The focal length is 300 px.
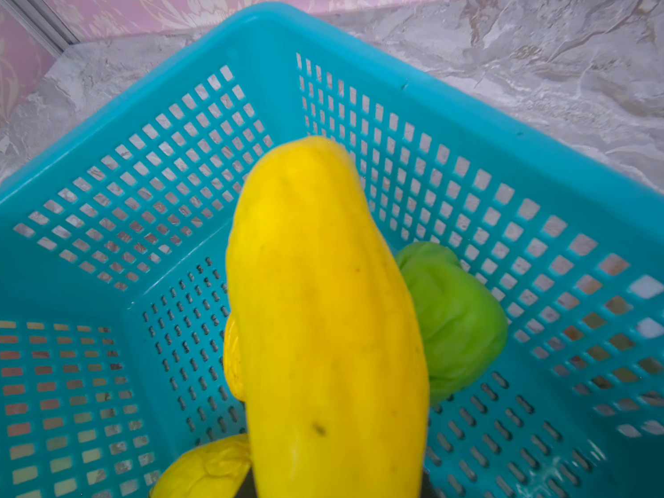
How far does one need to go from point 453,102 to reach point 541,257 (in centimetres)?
7.2

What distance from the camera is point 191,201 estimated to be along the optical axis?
9.60 inches

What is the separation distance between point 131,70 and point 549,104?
0.511 m

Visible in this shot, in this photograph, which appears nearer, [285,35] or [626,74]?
[285,35]

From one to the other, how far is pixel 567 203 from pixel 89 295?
293mm

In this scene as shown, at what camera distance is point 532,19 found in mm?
282

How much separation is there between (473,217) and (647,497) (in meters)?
0.138

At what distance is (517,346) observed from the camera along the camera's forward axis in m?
0.168

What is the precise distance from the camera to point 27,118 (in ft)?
1.410

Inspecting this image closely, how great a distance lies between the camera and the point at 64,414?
0.165 meters

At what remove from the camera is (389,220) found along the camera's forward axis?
20.6cm

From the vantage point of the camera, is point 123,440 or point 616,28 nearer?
point 123,440

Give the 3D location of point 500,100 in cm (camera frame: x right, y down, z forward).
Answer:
(14.3, -11.9, 25.2)

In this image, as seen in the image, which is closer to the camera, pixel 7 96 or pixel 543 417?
pixel 543 417

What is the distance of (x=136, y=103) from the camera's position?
0.611 ft

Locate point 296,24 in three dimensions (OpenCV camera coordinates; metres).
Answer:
(-0.021, -0.129, 0.180)

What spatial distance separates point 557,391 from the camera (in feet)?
0.522
